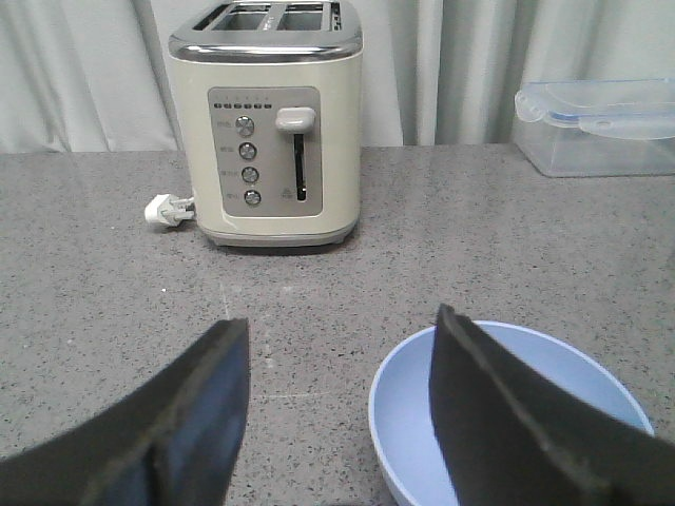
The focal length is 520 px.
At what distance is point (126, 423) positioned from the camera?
73mm

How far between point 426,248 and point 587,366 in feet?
0.683

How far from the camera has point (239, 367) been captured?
0.106 metres

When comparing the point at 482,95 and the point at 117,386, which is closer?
the point at 117,386

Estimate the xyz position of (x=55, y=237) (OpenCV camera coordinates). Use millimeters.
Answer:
(-268, 8, 494)

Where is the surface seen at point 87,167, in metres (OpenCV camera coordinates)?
(-0.303, -0.075, 0.627)

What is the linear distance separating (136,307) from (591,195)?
46.4cm

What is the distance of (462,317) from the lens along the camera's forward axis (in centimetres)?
11.3

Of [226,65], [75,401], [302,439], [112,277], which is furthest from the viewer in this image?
[112,277]

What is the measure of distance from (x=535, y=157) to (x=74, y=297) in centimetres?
50.6

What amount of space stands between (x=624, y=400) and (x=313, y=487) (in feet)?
0.546

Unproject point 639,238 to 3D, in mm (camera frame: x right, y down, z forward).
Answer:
(280, 9, 485)

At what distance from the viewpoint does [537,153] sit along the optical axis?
1.991ft

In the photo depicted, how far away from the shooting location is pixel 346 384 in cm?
34.0

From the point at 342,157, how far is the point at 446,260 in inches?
5.20

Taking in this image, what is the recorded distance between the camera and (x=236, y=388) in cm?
10.4

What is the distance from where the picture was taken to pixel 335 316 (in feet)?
1.298

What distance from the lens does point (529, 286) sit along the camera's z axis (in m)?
0.426

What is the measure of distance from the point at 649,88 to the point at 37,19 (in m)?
0.726

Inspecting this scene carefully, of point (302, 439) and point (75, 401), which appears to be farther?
point (75, 401)

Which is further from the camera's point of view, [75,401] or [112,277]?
[112,277]

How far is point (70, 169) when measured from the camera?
62.5 cm

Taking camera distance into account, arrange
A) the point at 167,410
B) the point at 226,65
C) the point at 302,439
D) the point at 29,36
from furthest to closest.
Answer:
the point at 29,36 → the point at 226,65 → the point at 302,439 → the point at 167,410
